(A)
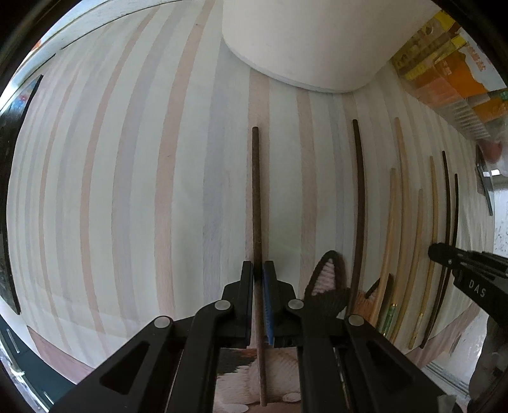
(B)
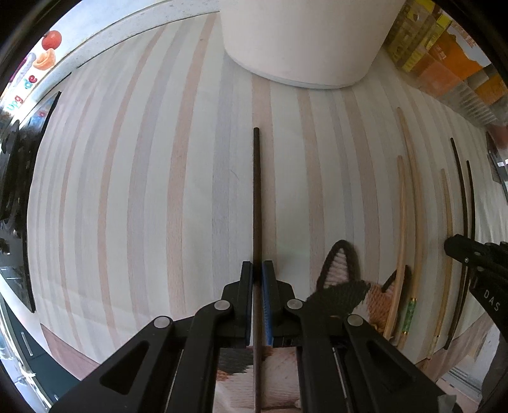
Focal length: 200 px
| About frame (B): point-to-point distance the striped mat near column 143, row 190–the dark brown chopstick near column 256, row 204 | 80 mm |
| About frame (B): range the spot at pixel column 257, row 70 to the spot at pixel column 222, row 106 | 44 mm |
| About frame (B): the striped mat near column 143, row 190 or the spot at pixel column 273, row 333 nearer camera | The spot at pixel column 273, row 333 |
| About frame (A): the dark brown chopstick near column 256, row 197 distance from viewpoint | 125 mm |
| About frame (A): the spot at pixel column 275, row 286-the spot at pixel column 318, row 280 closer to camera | The spot at pixel column 275, row 286 |
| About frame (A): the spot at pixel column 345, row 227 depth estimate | 132 mm |
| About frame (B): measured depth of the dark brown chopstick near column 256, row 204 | 121 mm |
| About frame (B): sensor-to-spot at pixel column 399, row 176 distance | 124 mm |
